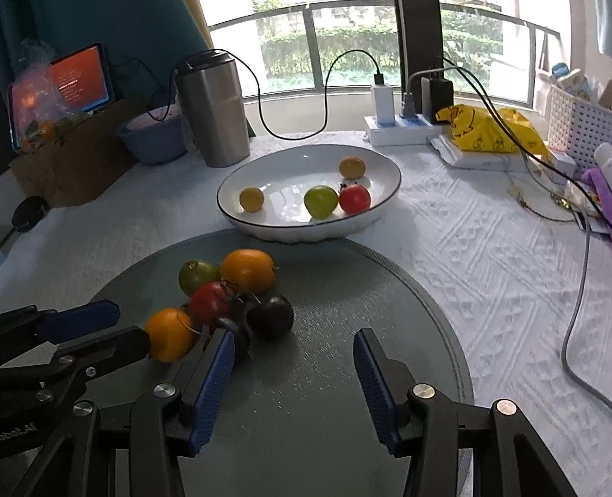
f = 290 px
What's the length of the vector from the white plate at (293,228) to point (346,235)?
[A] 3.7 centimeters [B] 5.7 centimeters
B
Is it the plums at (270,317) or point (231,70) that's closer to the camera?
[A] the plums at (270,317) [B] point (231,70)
A
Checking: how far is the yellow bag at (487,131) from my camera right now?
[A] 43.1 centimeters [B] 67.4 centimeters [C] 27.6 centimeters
C
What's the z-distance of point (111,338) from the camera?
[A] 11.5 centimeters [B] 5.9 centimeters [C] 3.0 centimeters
A
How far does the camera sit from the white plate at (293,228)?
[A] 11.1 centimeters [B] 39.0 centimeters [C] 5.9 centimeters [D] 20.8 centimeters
D
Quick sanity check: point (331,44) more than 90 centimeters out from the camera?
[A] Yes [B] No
A
